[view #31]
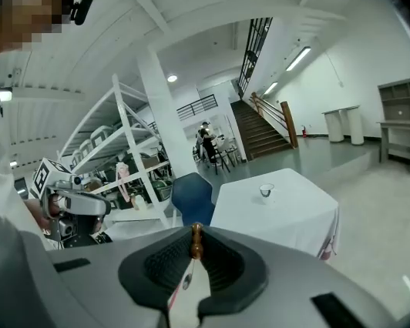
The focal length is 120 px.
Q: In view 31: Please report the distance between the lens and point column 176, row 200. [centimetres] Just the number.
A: 117.3
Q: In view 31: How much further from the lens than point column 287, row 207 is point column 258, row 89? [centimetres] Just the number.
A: 381.1
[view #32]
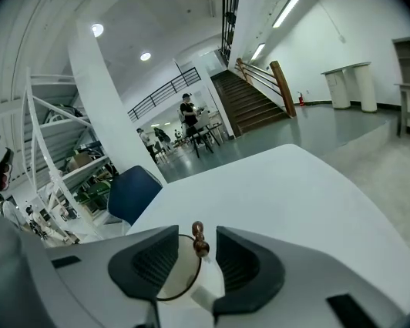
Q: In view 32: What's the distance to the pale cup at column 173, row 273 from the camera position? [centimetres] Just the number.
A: 16.3
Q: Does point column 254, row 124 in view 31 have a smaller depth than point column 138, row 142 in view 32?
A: Nope
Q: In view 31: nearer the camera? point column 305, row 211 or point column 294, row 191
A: point column 305, row 211
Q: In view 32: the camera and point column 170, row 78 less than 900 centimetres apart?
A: Yep
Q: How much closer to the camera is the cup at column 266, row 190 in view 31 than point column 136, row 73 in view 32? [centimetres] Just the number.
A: 427.1
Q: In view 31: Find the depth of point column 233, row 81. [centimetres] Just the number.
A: 583.4
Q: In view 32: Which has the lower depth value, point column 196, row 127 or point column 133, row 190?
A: point column 133, row 190
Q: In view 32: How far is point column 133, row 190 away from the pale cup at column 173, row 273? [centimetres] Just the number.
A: 70.3
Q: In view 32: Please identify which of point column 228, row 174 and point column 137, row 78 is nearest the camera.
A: point column 228, row 174
